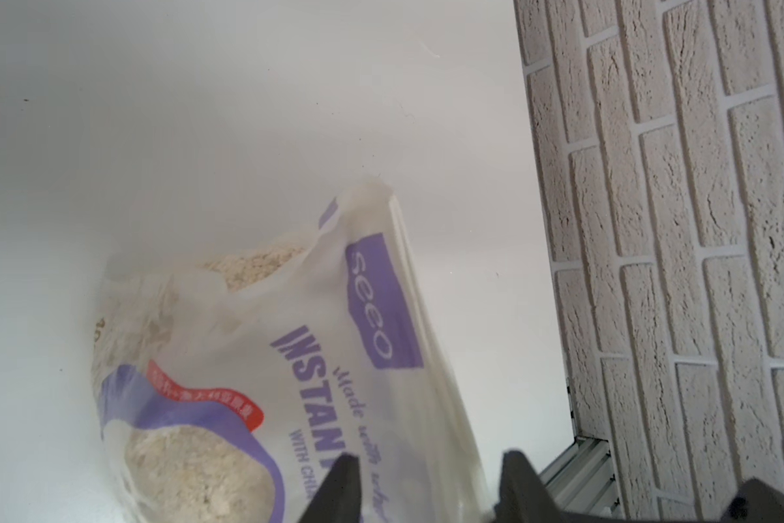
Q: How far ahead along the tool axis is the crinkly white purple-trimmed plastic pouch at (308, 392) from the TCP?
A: Looking down the gripper's axis, the fingertips are behind the crinkly white purple-trimmed plastic pouch at (308, 392) by 1.2 inches.
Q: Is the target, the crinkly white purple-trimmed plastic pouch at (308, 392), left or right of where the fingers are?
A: With respect to the fingers, the crinkly white purple-trimmed plastic pouch at (308, 392) is located on the left.
